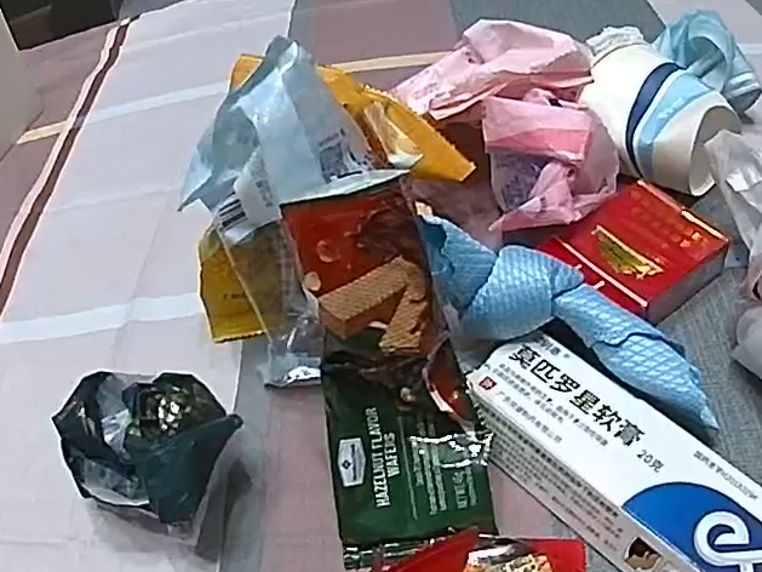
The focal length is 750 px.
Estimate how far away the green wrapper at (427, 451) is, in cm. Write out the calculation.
True span ≈ 5.2 cm
Opposite edges: (330, 467), (481, 443)
Span in pixels = √((481 − 330)² + (467 − 443)²) = 153 px
Distance from the camera = focal length × true span / span in pixels = 750 × 5.2 / 153 = 25.5 cm
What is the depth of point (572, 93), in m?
0.325
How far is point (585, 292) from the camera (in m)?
0.273
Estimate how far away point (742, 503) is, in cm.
23.4
